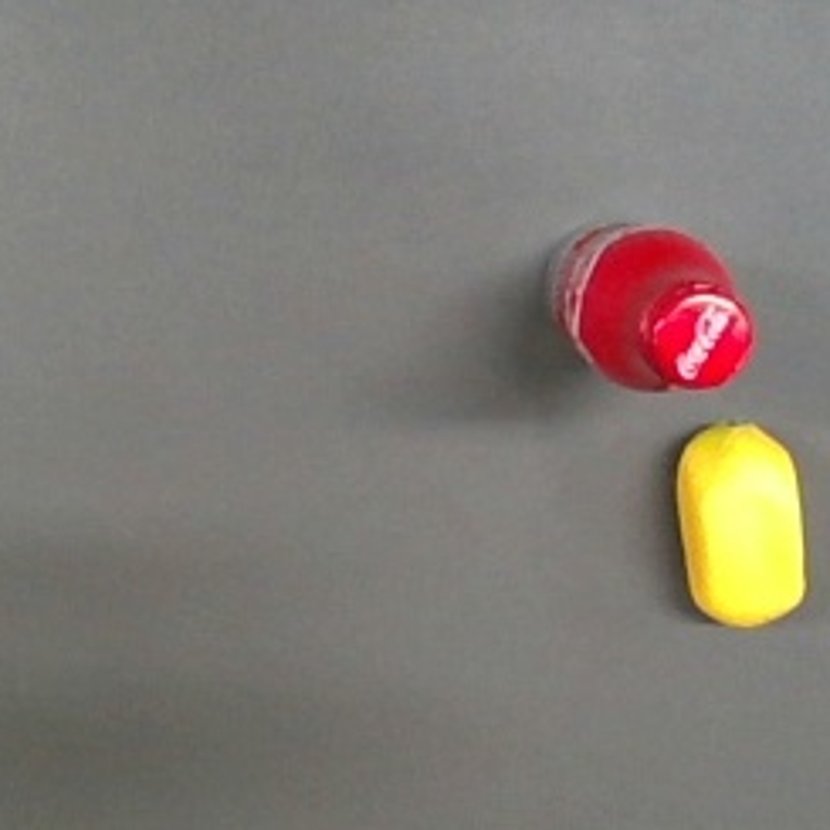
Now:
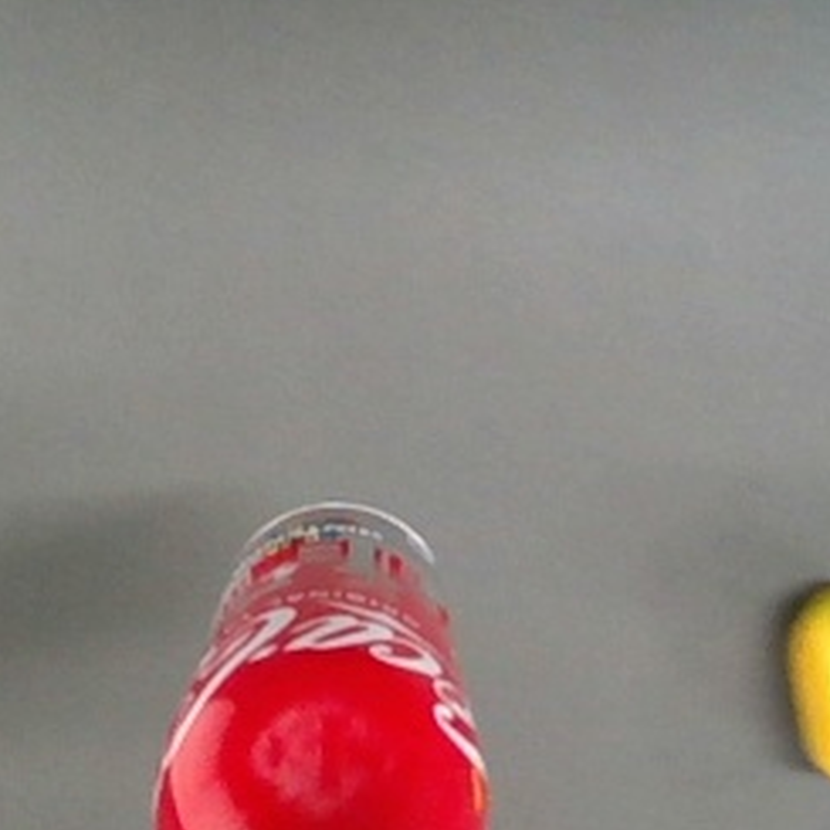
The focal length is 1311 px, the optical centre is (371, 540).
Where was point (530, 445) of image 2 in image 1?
[428, 265]
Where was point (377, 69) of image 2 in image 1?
out of view
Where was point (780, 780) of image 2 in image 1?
[666, 624]
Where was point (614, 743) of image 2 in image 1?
[503, 569]
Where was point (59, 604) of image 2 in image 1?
out of view
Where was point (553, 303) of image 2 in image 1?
[454, 130]
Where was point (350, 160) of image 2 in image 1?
out of view
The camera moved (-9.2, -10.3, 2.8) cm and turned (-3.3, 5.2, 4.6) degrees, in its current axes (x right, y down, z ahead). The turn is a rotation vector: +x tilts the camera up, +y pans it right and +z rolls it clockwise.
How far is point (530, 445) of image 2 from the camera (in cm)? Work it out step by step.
Same point in image 1: (428, 265)
Lens distortion: small
Corrected for the turn = (428, 265) rotated by (3.3, -5.2, -4.6) degrees = (283, 186)
Shift in y = 186 − 445 = -259 px
Pixels from centre = 186 − 540 = -354 px
Depth = (focal length × move down − pixels from centre × move ahead) / shift = (1311 × (-10.3) − (-354) × 2.8) / (-259) = (-13503.3 − (-991.2)) / (-259) = -12512.1 / (-259) = 48.3 cm
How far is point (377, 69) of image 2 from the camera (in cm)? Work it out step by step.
Same point in image 1: out of view, so can't triangulate
Depth ≈ 43.4 cm
